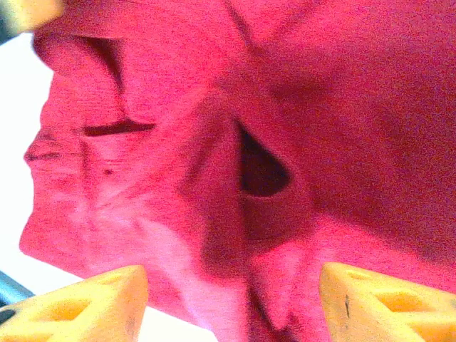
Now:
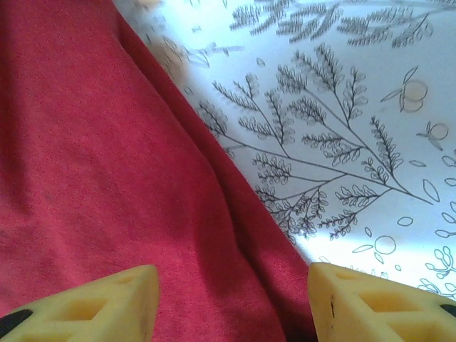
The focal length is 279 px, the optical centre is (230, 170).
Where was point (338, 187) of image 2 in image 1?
out of view
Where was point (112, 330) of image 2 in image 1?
on the gripper
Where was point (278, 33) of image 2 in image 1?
out of view
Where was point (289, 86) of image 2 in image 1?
out of view
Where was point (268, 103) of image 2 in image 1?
out of view
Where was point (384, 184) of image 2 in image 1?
out of view
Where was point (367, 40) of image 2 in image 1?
out of view
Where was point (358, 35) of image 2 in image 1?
out of view
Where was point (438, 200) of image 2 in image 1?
out of view
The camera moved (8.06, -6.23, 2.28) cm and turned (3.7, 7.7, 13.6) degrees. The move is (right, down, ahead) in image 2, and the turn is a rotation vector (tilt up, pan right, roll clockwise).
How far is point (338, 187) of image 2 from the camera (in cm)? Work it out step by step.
Match in image 1: out of view, so can't triangulate
Estimated depth ≈ 12.8 cm
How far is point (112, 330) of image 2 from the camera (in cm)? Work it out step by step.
Match in image 1: it moves with the camera, so can't triangulate
Estimated depth ≈ 6.0 cm
